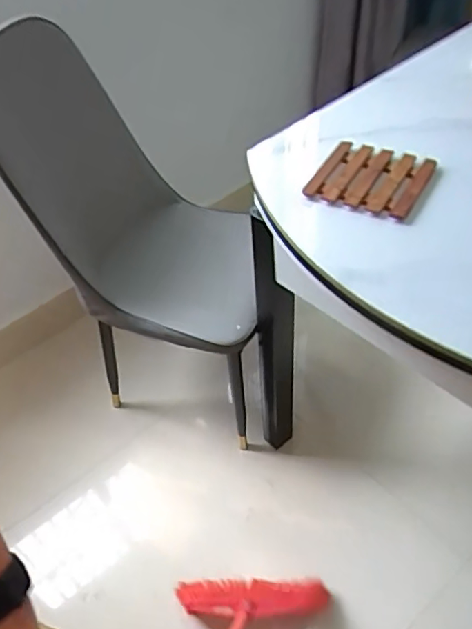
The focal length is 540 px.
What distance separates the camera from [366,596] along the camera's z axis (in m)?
1.119

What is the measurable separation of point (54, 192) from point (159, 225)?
269 millimetres

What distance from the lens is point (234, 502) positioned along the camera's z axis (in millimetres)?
1293

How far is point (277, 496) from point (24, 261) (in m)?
0.882

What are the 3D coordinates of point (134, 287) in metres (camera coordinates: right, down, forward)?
(-0.279, -0.063, 1.540)

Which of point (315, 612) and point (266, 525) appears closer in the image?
point (315, 612)

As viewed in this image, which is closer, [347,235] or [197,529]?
[347,235]

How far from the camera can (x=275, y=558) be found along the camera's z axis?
1.185 meters

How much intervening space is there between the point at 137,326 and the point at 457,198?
0.646 metres

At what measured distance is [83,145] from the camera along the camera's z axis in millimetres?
1352

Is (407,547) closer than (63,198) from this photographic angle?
Yes

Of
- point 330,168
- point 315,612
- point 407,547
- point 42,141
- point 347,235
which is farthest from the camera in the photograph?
point 42,141

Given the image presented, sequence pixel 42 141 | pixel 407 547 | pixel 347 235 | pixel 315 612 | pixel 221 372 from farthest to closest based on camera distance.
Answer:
pixel 221 372 > pixel 42 141 > pixel 407 547 > pixel 315 612 > pixel 347 235

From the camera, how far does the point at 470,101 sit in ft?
3.437

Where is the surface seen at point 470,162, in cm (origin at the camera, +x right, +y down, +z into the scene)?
(37.4, -23.4, 92.3)

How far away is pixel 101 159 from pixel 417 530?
114.6cm

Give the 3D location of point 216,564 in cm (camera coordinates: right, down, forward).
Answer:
(-4.6, 58.8, 120.0)

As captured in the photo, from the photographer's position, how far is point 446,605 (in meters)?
1.085

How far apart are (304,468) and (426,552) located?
35.0 cm

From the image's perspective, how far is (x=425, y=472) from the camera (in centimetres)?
130.7

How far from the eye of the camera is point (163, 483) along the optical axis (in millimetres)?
1345

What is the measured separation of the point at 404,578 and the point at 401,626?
0.332 feet

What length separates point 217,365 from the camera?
1.480m
